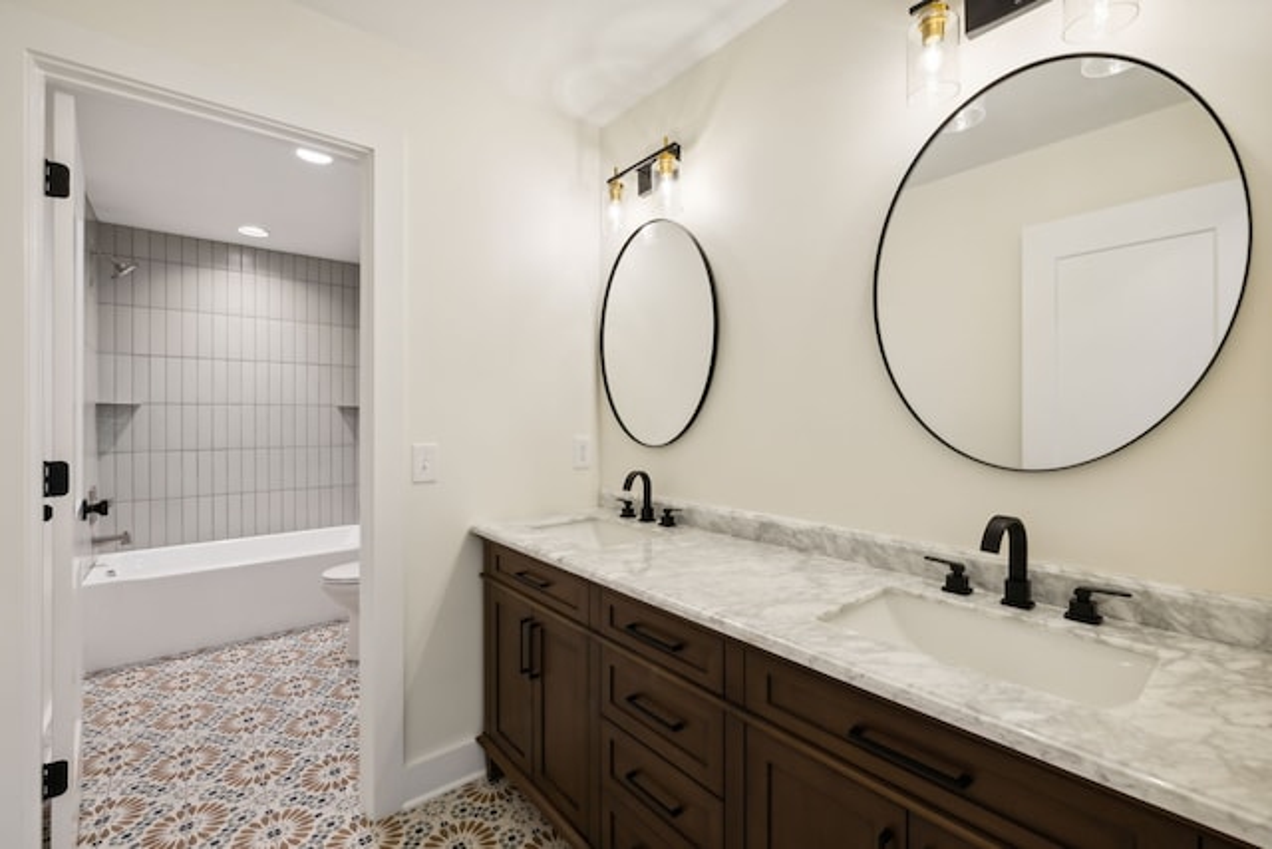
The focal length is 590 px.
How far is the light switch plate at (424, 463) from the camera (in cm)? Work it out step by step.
Endpoints: (424, 442), (423, 483)
True span ≈ 13.5 cm
Span in the image = √((424 - 423)² + (483 - 442)²) = 41 px
Distance = focal length · true span / span in the image = 590 · 13.5 / 41 = 194.3 cm
